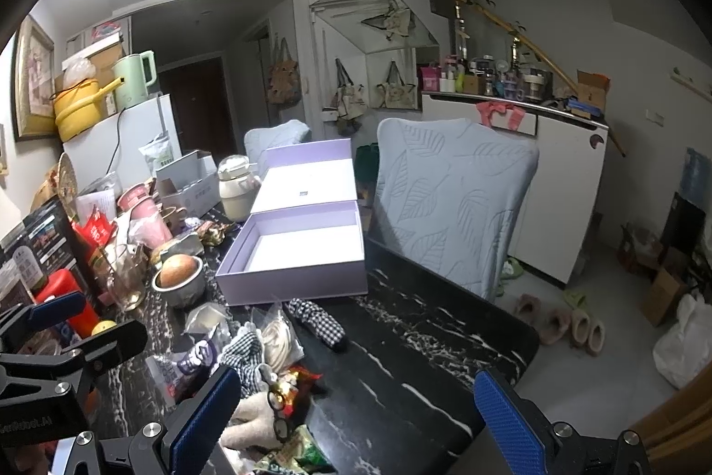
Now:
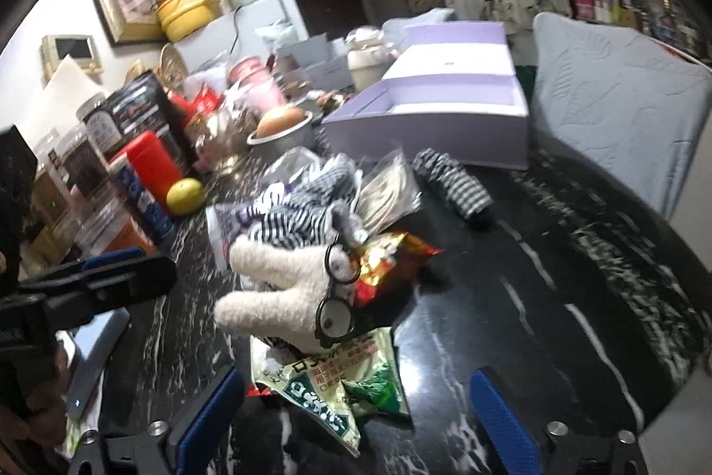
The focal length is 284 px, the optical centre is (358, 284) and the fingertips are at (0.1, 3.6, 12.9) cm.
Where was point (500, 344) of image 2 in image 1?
[368, 417]
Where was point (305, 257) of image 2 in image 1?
[257, 401]
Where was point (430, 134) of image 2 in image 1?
[296, 281]
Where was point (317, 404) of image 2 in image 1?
[287, 471]
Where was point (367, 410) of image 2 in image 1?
[310, 468]
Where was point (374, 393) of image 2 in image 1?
[311, 458]
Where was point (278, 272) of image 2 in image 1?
[246, 413]
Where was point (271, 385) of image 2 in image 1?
[260, 469]
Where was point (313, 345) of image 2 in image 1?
[276, 444]
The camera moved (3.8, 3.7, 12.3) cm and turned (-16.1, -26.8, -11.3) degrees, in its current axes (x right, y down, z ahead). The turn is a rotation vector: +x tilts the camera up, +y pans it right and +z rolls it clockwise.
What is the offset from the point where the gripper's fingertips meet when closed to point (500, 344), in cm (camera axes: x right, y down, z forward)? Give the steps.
Match in image 1: (368, 417)
Lens distortion: too large to triangulate
Depth ≈ 13.8 cm
Right of the camera ≈ 7.7 cm
Down from the camera ≈ 3.2 cm
Offset = (right, down, depth) − fingertips = (7.7, 3.2, 13.8) − (0.1, 3.6, 12.9) = (7.6, -0.4, 0.9) cm
Would closing now pinch that exact spot? no
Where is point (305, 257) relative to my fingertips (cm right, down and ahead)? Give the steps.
Match in image 1: (257, 401)
Lens distortion: too large to triangulate
Depth ≈ 12.6 cm
Right of the camera = (x − centre x) × depth ÷ focal length = (305 − 358) × 12.6 ÷ 284 = -2.4 cm
Down from the camera = (y − centre y) × depth ÷ focal length = (257 − 284) × 12.6 ÷ 284 = -1.2 cm
Offset = (right, down, depth) − fingertips = (-2.4, -1.2, 12.6) − (0.1, 3.6, 12.9) = (-2.5, -4.8, -0.3) cm
Would closing now pinch that exact spot? no
